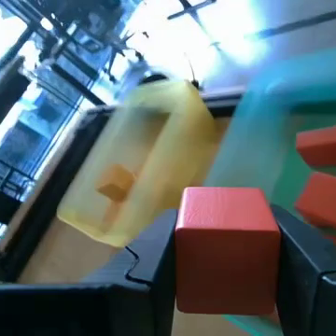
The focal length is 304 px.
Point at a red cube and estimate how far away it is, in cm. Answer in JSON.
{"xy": [228, 245], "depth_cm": 8.4}
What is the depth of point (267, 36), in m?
1.983
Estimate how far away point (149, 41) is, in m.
3.200
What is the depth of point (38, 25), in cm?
275.7
